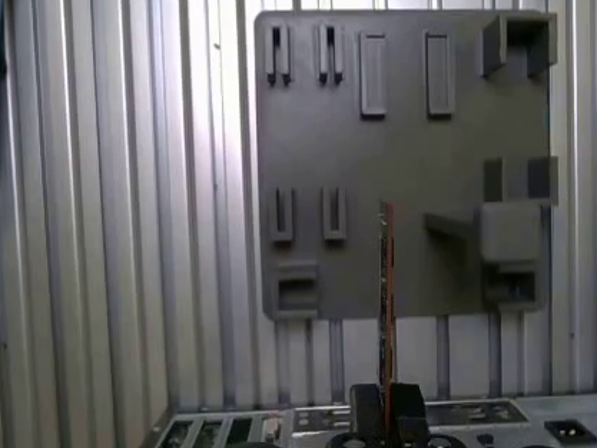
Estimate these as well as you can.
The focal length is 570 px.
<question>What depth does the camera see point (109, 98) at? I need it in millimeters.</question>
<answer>405 mm.</answer>
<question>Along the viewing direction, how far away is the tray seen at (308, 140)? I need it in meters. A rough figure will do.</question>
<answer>0.40 m.</answer>
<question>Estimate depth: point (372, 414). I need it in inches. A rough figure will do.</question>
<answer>6 in.</answer>
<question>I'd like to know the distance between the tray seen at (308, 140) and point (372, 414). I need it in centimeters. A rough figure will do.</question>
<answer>28 cm.</answer>
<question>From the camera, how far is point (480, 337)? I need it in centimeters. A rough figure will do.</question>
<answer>41 cm.</answer>
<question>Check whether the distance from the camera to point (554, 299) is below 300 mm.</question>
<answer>No.</answer>
